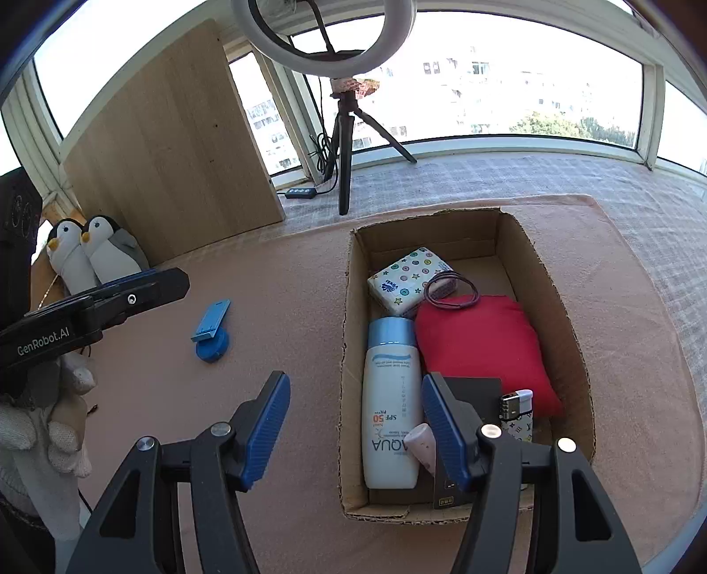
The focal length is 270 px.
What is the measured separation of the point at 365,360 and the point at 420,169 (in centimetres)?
38.4

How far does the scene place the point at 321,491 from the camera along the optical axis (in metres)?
0.19

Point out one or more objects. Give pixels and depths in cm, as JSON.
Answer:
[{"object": "cardboard box", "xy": [570, 335], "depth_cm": 15.5}, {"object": "red pouch", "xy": [480, 342], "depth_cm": 18.5}, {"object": "lighter", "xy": [516, 415], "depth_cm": 14.5}, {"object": "white sunscreen bottle", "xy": [390, 410], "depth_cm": 18.9}, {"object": "black tripod", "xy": [344, 146], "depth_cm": 36.3}, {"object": "patterned tissue pack", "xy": [409, 281], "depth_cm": 25.3}]

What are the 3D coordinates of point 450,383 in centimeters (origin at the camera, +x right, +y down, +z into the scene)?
(6.0, 4.9, 15.9)

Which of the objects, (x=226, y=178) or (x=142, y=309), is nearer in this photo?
(x=142, y=309)

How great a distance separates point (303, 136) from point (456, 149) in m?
0.30

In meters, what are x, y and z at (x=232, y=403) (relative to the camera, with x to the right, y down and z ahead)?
(-0.135, 0.107, 0.265)

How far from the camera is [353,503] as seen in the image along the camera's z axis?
0.477 feet

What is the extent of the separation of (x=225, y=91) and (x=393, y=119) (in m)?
0.33

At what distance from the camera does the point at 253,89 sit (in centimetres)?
37.6

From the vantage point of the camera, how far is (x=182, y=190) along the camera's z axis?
40.5 centimetres

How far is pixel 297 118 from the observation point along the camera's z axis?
39.0 centimetres

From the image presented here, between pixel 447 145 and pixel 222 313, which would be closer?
pixel 222 313

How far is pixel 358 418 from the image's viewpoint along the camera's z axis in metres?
0.19

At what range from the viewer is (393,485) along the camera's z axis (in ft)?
0.53

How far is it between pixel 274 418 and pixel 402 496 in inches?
5.99

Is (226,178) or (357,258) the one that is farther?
(226,178)

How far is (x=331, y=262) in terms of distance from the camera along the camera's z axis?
0.35m
